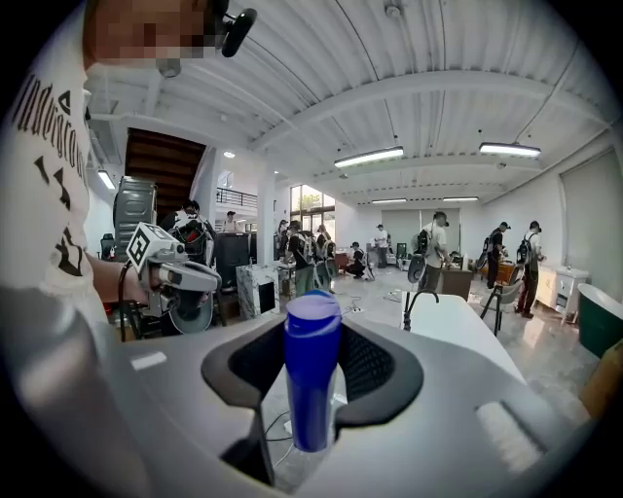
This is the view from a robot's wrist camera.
The point at column 208, row 139 has a depth from the camera of 1.59 meters.
Between the point at column 403, row 188 and the point at column 420, row 165, the greater distance from the camera belongs to the point at column 403, row 188.
Seen from the camera, the point at column 339, row 259 lies at a depth of 4.75 meters.
Of the point at column 233, row 133 and the point at column 336, row 160, the one nearer the lens is the point at column 233, row 133.
The point at column 241, row 133 appears at a camera distance of 1.90 meters.
